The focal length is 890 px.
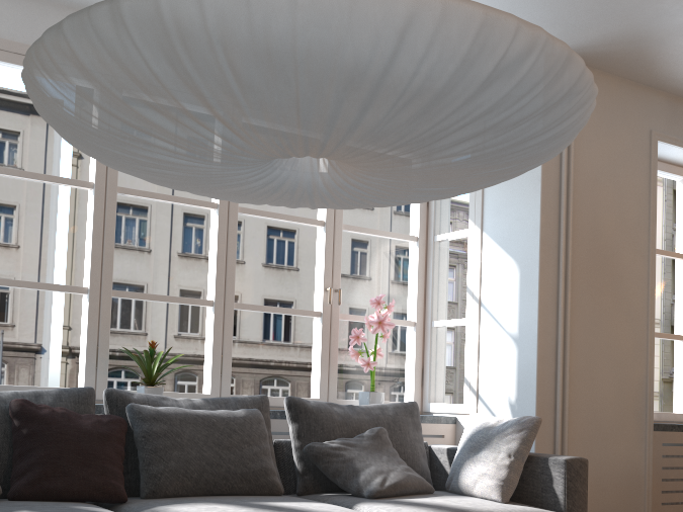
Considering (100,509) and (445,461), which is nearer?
(100,509)

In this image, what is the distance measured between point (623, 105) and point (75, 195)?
5231 cm

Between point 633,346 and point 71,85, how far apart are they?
158 inches

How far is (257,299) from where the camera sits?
54.3m

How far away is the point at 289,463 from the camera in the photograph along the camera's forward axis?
4270mm

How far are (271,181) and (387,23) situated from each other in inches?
33.3

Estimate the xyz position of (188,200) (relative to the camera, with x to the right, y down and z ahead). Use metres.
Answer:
(-0.81, -0.29, 4.79)

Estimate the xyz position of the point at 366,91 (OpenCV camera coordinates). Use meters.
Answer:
(0.05, -0.34, 1.89)

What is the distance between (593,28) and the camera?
15.4ft

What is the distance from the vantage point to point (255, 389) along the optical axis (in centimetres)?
5319

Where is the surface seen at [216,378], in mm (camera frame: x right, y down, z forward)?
(-672, 657, 4736)

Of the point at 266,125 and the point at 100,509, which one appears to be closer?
the point at 266,125

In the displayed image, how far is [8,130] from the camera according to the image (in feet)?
185

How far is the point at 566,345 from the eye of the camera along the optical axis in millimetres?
4855

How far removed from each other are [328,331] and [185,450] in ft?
5.35

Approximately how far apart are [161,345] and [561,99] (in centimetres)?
5291

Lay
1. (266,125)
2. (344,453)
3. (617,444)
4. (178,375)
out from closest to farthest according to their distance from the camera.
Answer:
(266,125) < (344,453) < (617,444) < (178,375)

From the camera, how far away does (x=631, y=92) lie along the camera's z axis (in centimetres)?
542

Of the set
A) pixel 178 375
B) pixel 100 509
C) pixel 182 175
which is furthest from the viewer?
pixel 178 375

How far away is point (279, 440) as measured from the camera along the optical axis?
430cm

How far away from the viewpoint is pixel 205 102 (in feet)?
6.42

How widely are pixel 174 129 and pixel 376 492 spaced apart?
2298 mm

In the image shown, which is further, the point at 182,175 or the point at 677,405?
the point at 677,405
